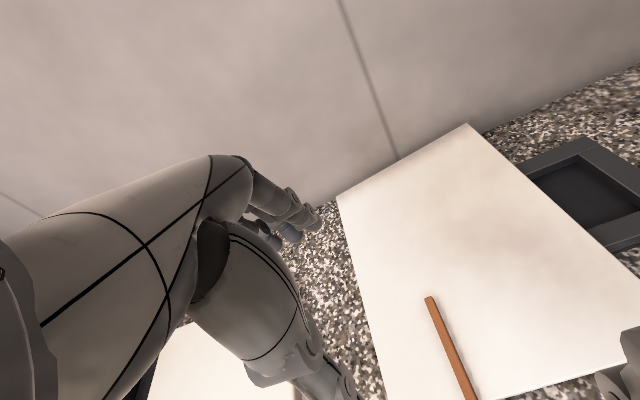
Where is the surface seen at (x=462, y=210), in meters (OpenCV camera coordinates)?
(0.193, 0.014, 0.395)

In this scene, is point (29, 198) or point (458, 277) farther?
point (29, 198)

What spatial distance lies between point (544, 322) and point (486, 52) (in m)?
0.357

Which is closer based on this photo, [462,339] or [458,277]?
[462,339]

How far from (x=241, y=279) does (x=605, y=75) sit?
64.9 centimetres

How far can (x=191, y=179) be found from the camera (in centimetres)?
9.2

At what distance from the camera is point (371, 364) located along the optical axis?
0.347m

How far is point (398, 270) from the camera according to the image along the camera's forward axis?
394 mm

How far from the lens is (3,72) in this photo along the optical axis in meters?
0.361

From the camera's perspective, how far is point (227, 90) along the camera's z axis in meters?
0.408

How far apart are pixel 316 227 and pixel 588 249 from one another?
284 millimetres

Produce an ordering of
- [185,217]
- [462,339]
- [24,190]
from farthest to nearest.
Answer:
[24,190]
[462,339]
[185,217]

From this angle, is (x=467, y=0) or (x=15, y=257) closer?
(x=15, y=257)

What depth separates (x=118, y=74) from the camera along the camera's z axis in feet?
1.239

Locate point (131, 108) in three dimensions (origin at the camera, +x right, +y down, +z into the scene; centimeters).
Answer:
(-26.4, -12.8, 40.8)

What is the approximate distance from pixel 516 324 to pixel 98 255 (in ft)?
1.151

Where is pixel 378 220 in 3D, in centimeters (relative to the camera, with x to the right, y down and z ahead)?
(9.3, 3.3, 46.5)

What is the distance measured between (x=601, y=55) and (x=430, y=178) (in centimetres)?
31.3

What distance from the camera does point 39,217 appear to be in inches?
20.12

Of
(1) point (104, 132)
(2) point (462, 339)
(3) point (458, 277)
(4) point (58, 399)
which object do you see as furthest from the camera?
(1) point (104, 132)

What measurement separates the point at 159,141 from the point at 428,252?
1.391ft

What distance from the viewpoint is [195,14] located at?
1.134 feet

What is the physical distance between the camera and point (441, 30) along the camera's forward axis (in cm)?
39.0
